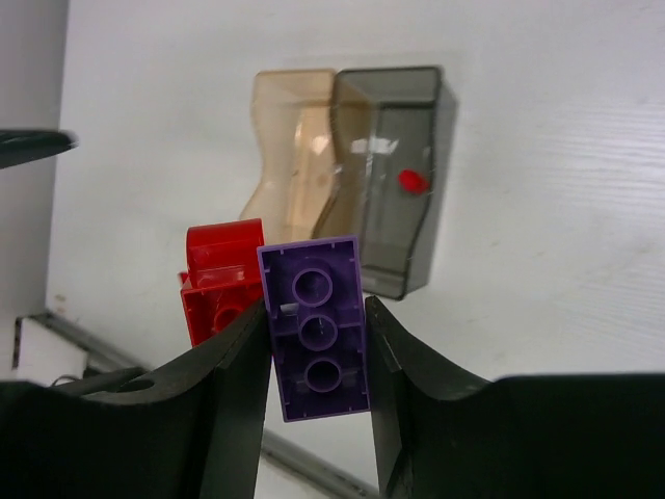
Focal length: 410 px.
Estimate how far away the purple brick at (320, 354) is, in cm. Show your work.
Physical size ~ 5.8 cm
Edges: (306, 242), (329, 415)
Apparent size = sqrt((329 - 306)**2 + (415 - 242)**2) = 175 px
Distance from the camera = focal length * physical size / apparent size = 410 * 5.8 / 175 = 13.6 cm
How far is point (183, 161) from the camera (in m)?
0.48
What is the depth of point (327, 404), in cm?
13.6
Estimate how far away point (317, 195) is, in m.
0.39
